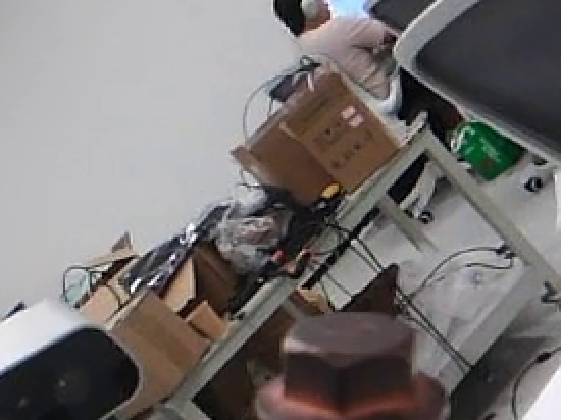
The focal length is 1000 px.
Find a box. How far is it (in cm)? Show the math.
Location: (325, 115)
Edges: (301, 90), (375, 171)
Size in the image = √((375 - 301)² + (171 - 90)²) = 110 px
Real size ≈ 30.5 cm
Depth = focal length · real size / size in the image = 1000 · 30.5 / 110 = 277.3 cm
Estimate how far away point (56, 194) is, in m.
3.80
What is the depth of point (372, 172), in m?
2.83
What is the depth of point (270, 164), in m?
2.87
